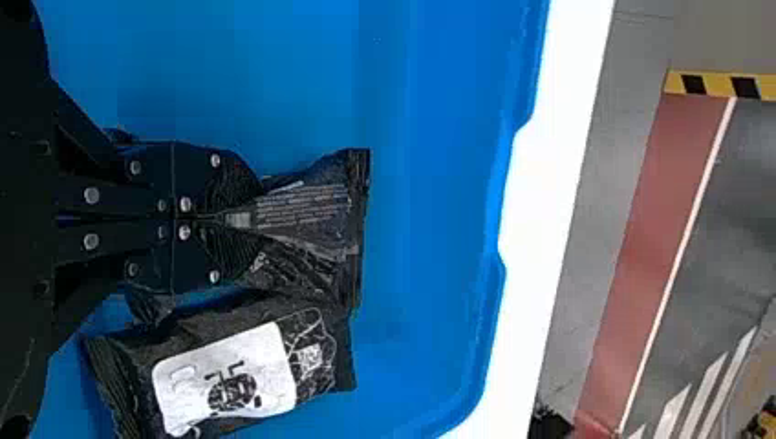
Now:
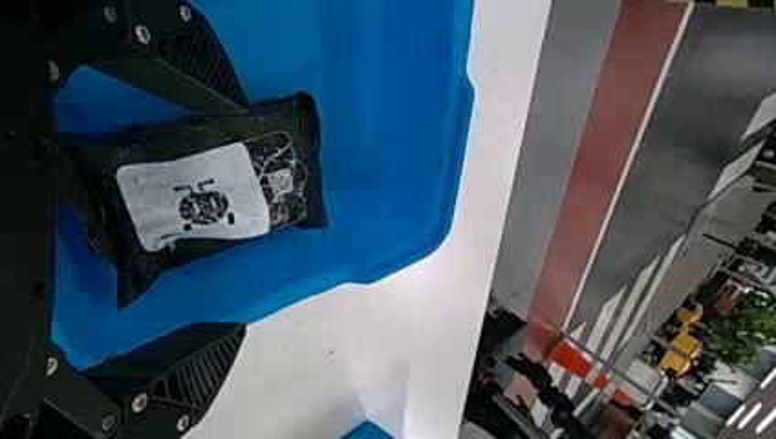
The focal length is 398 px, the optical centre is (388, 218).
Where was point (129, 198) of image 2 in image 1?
[161, 393]
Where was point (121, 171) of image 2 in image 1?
[158, 367]
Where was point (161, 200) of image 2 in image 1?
[192, 392]
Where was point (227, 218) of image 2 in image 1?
[254, 402]
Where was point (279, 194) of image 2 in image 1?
[307, 371]
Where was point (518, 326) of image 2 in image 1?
[566, 432]
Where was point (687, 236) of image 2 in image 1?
[758, 330]
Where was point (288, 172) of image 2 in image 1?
[317, 348]
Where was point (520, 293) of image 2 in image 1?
[566, 389]
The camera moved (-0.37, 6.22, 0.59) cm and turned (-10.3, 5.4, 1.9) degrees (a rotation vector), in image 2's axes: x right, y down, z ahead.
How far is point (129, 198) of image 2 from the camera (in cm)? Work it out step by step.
Same point in image 1: (161, 393)
Lens distortion: small
Without the rotation = (161, 393) rotated by (10.3, -5.4, -1.9) degrees = (130, 328)
Disparity in y = 328 − 198 = 130 px
Pixels from centre = 328 − 218 = 110 px
Depth = (focal length × move down − pixels from centre × move ahead) / disparity = (398 × 6.22 − 110 × 0.59) / 130 = (2475.56 − 64.9) / 130 = 2410.66 / 130 = 18.5 cm
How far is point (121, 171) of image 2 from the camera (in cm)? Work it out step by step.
Same point in image 1: (158, 367)
Lens distortion: small
Without the rotation = (158, 367) rotated by (10.3, -5.4, -1.9) degrees = (123, 304)
Disparity in y = 304 − 171 = 133 px
Pixels from centre = 304 − 218 = 86 px
Depth = (focal length × move down − pixels from centre × move ahead) / disparity = (398 × 6.22 − 86 × 0.59) / 133 = (2475.56 − 50.74) / 133 = 2424.82 / 133 = 18.2 cm
